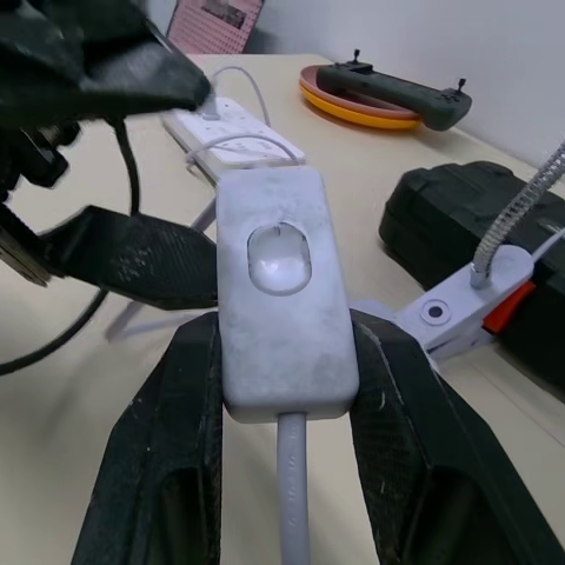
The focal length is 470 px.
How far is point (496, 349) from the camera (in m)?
0.321
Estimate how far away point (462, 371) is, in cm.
30.0
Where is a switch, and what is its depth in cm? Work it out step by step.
Pixel: (278, 290)
Opposite edges: (219, 297), (344, 290)
Apparent size = √((344 − 219)² + (297 − 290)²) = 125 px
Real size ≈ 2.4 cm
Distance = focal length × real size / apparent size = 470 × 2.4 / 125 = 9.0 cm
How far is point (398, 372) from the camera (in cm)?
7.1
